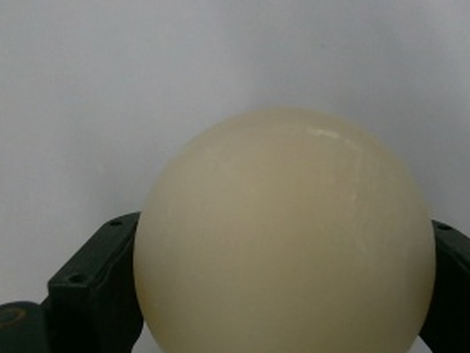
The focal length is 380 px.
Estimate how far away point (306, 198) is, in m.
0.069
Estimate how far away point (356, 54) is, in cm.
11.2
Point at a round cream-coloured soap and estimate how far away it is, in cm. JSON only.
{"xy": [285, 244], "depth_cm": 6.9}
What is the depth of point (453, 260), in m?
0.076
